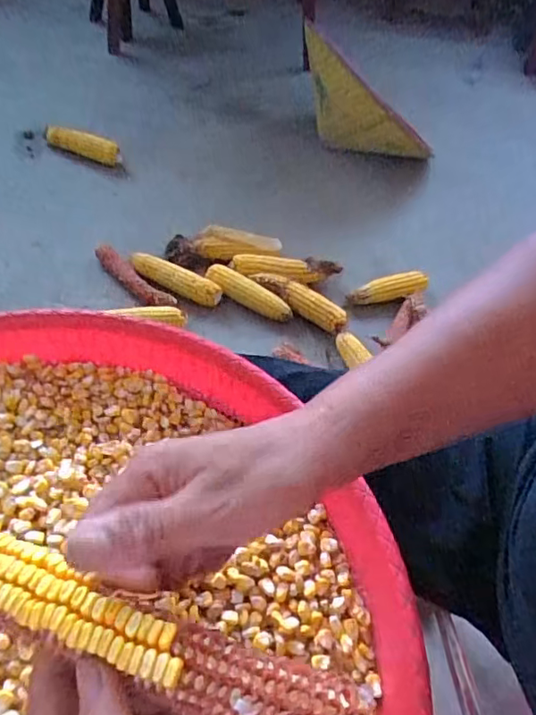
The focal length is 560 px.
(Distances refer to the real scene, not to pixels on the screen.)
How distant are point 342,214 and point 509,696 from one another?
3.944 feet

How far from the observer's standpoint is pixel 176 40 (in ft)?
6.213

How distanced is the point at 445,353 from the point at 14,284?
3.311 ft

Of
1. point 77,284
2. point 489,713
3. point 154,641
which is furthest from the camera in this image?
point 77,284

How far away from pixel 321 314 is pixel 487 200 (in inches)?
37.56

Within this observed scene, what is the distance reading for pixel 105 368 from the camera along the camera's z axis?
1.456ft

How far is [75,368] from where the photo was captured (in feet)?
1.469

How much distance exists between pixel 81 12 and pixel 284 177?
2.474 feet

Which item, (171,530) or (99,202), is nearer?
(171,530)

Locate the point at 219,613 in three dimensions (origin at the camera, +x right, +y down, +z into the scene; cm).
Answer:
(-2.9, 15.4, 33.4)

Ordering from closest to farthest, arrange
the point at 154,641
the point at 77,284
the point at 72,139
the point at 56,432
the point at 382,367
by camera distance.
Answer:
the point at 154,641, the point at 382,367, the point at 56,432, the point at 77,284, the point at 72,139

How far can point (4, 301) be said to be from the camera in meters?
1.080

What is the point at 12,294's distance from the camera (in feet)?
3.556

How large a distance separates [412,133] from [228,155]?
0.467 metres

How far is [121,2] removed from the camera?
5.086 feet

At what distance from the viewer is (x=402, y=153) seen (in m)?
1.438

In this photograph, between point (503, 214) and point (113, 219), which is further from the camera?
point (503, 214)

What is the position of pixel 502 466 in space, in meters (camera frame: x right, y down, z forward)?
(0.176, 0.082, 0.417)

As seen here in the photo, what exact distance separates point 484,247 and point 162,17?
1225 mm

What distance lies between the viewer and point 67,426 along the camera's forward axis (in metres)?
0.422

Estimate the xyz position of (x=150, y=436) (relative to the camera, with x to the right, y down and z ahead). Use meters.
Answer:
(-0.088, 0.059, 0.416)

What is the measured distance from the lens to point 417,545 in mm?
431

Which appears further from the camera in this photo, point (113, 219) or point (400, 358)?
point (113, 219)
